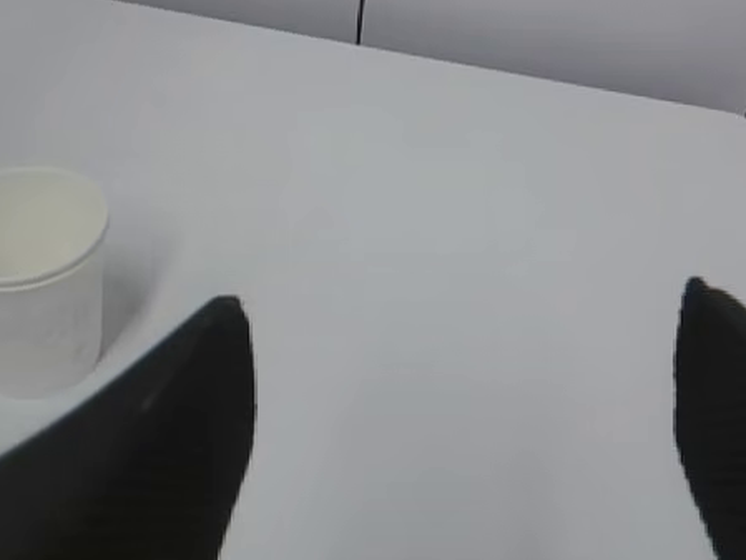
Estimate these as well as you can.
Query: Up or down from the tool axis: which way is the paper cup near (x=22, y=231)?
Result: down
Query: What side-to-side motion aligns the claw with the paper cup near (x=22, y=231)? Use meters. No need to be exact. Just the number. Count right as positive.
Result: -0.21
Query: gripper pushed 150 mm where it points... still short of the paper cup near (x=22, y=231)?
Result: yep
